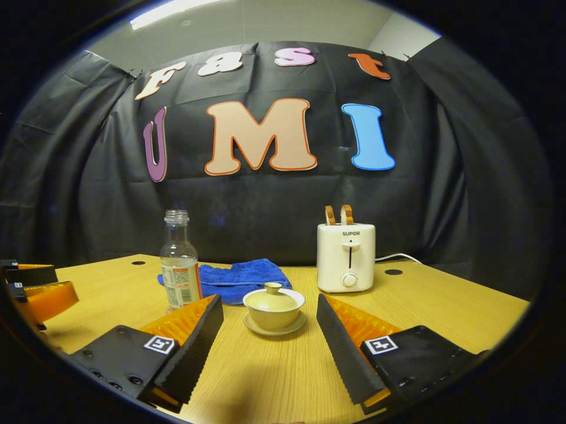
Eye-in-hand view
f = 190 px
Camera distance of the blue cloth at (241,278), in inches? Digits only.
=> 15.6
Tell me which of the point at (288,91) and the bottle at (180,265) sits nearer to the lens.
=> bottle at (180,265)
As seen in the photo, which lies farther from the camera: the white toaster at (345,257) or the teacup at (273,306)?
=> white toaster
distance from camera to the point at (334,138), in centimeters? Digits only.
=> 59.5
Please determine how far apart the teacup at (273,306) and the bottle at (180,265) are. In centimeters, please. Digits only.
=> 15.6
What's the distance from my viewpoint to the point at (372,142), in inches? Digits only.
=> 22.9
